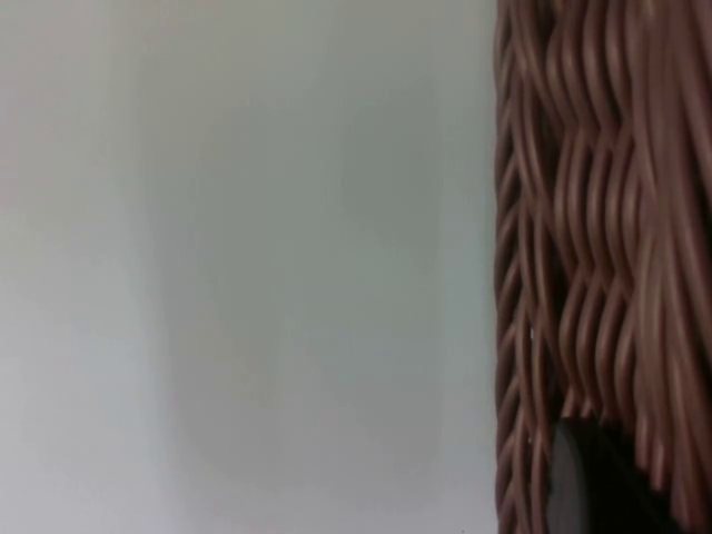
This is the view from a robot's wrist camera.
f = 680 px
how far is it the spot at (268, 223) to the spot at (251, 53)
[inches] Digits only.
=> 2.3
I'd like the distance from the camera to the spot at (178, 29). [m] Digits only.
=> 0.227
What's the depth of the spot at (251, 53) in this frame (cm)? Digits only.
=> 23.5
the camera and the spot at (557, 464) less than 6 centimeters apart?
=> no
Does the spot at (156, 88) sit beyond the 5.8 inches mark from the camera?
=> yes
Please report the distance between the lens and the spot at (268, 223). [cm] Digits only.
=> 24.5
